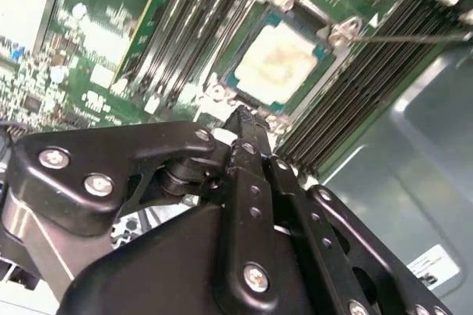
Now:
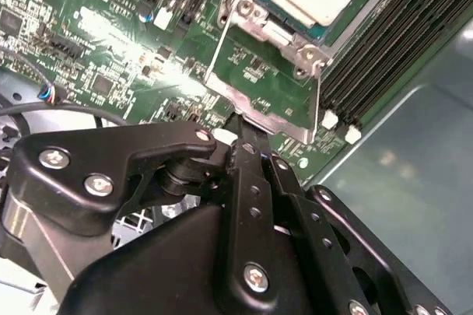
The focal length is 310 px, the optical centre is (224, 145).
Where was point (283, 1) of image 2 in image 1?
[247, 87]
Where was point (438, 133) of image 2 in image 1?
[372, 189]
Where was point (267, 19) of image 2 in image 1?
[235, 98]
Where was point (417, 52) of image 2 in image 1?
[360, 118]
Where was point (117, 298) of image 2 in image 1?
on the gripper
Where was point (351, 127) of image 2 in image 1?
[309, 177]
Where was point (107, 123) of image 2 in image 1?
hidden
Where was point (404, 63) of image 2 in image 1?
[351, 126]
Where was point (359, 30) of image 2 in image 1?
[312, 103]
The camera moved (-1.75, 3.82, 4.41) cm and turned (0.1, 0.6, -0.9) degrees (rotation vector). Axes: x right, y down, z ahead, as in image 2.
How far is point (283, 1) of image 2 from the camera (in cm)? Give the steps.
In image 1: (247, 87)
Lens distortion: small
With the camera's turn undone = (247, 87) rotated by (-0.1, -0.6, 0.9) degrees = (245, 88)
Shift in y = 88 - 1 = 87 px
Pixels from centre = 88 - 145 = -57 px
Depth = (focal length × move down - pixels from centre × move ahead) / shift = (310 × 3.82 - (-57) × 4.41) / 87 = (1184.2 - (-251.37)) / 87 = 1435.57 / 87 = 16.5 cm
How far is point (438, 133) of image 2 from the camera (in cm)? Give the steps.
In image 1: (372, 189)
Lens distortion: small
With the camera's turn undone = (372, 189) rotated by (-0.1, -0.6, 0.9) degrees = (367, 192)
Shift in x = 367 - 438 = -71 px
Pixels from centre = 367 - 224 = 143 px
Depth = (focal length × move right - pixels from centre × move ahead) / shift = (310 × (-1.75) - 143 × 4.41) / (-71) = (-542.5 - 630.63) / (-71) = -1173.13 / (-71) = 16.5 cm
